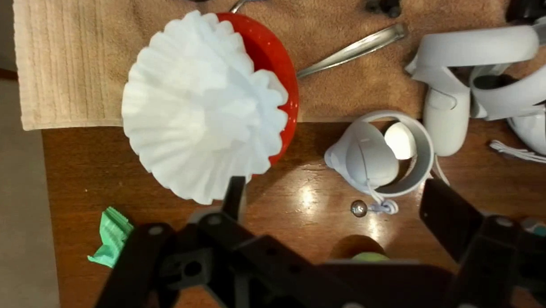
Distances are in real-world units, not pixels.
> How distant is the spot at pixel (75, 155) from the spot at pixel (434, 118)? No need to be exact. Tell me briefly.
roughly 41 cm
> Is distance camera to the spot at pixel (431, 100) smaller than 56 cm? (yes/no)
yes
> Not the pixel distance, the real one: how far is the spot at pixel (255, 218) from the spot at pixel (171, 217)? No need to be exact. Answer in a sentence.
It comes to 10 cm.
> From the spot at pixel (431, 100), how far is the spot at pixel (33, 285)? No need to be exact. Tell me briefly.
Around 149 cm, point to point.
